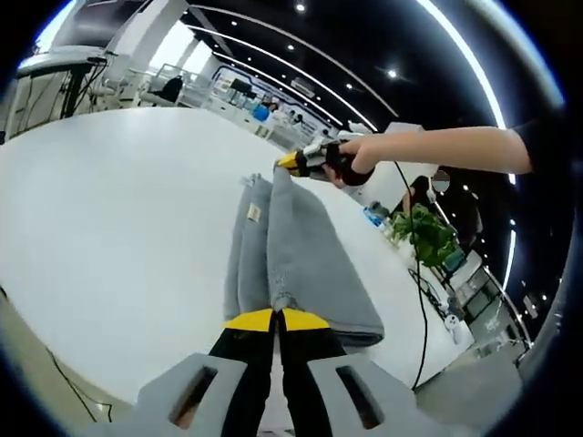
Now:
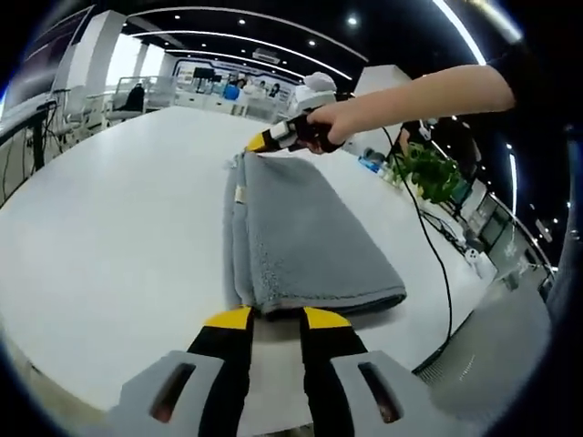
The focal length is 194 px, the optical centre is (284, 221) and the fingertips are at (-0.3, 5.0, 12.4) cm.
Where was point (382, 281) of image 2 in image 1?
[365, 319]
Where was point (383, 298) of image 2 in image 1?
[364, 332]
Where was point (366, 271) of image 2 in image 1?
[351, 308]
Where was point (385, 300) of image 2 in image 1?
[364, 336]
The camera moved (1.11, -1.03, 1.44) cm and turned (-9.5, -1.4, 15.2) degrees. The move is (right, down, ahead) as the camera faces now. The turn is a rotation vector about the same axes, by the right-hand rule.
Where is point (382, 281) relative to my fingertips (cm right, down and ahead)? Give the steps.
Same point in image 1: (365, 319)
Lens distortion: too large to triangulate
Estimated depth ≈ 16.1 cm
Right of the camera ≈ 9.2 cm
Down from the camera ≈ 5.7 cm
From the fingertips = (right, down, depth) - fingertips = (9.2, 5.7, 16.1) - (-0.3, 5.0, 12.4) = (9.5, 0.7, 3.7) cm
Between the fingers? no
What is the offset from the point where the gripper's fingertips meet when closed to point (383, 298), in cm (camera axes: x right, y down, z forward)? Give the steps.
Same point in image 1: (364, 332)
Lens distortion: too large to triangulate
Estimated depth ≈ 14.8 cm
Right of the camera ≈ 8.9 cm
Down from the camera ≈ 6.9 cm
From the fingertips = (right, down, depth) - fingertips = (8.9, 6.9, 14.8) - (-0.3, 5.0, 12.4) = (9.2, 1.9, 2.4) cm
Between the fingers? no
